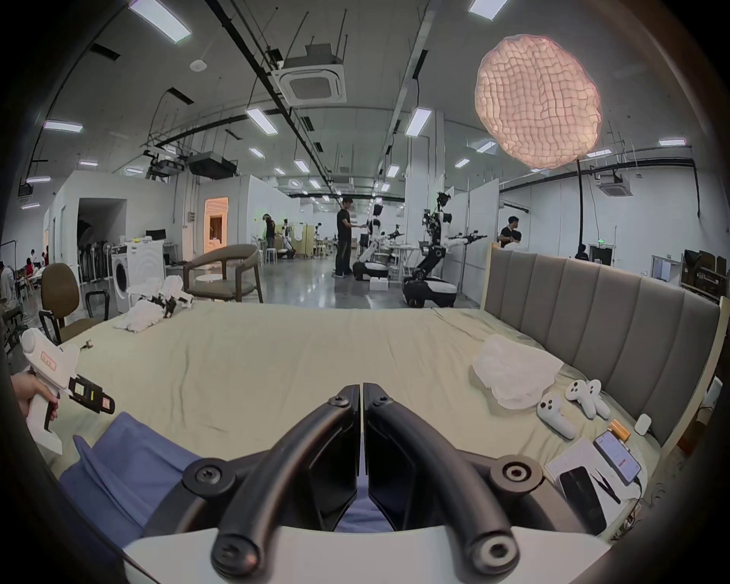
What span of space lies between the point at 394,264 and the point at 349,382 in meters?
4.269

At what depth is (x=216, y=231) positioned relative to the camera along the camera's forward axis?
630.5 cm

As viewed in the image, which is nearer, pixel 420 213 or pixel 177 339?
pixel 177 339

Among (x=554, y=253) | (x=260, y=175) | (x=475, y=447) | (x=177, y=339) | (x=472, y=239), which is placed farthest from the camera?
(x=260, y=175)

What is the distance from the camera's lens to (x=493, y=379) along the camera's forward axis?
0.435m

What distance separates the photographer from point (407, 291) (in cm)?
272.2

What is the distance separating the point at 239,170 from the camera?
6179 millimetres

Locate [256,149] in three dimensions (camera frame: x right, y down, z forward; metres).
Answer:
(-3.759, -4.962, 5.803)

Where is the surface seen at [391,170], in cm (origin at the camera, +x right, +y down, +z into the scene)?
(86.4, -412.3, 651.3)

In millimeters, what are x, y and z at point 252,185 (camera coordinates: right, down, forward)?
(-3800, -3601, 6055)

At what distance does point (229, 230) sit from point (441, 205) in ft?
22.117

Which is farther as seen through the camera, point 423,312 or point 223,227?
point 223,227

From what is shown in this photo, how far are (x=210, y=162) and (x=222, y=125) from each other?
1.294 meters

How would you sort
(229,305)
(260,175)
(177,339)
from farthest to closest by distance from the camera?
(260,175) → (229,305) → (177,339)

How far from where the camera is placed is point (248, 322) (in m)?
0.788

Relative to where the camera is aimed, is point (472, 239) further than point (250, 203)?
No

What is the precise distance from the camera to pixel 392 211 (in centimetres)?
757.6

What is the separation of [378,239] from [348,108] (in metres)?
4.647

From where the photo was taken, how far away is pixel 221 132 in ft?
15.257

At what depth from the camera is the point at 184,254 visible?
5575mm

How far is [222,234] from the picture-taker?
6.334 metres

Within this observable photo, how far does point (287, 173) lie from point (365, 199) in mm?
3194

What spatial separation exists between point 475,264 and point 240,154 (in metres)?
7.890
